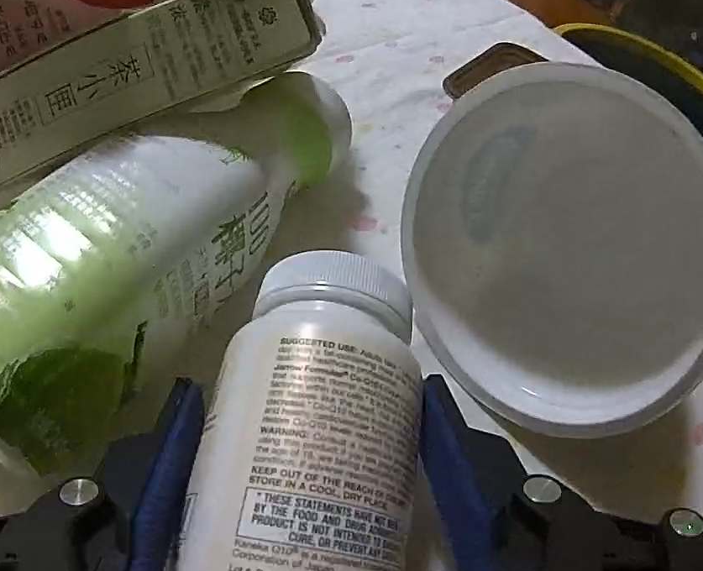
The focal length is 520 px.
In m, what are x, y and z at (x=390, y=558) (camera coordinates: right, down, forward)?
(0.008, 0.049, 0.083)

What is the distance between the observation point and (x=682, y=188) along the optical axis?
101 millimetres

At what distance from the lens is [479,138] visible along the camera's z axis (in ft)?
0.416

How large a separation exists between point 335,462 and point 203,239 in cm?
6.0

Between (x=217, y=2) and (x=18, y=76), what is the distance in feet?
0.198

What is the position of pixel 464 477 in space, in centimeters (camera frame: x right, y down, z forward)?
(2.0, 3.3, 8.3)

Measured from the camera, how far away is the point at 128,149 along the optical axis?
11.9cm

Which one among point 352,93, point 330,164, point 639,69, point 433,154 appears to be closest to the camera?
point 433,154

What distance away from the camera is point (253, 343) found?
4.02 inches

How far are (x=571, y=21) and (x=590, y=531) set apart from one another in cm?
92.7

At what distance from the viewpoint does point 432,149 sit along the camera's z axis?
0.434 feet

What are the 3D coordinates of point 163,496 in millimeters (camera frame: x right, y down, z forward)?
(-31, 36, 78)

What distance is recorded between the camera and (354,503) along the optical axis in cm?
8.3

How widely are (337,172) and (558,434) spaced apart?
4.96 inches

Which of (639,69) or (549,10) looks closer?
(639,69)

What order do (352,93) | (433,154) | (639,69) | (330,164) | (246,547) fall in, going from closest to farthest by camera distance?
(246,547) → (433,154) → (330,164) → (352,93) → (639,69)

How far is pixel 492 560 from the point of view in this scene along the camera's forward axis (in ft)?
0.218

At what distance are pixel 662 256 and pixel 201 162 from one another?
11.6 cm

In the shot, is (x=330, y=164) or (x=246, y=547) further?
(x=330, y=164)

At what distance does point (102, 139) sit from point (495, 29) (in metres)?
0.265

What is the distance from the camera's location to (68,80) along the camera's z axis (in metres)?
0.118

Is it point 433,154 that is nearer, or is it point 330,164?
point 433,154

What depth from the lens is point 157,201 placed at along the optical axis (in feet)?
0.367
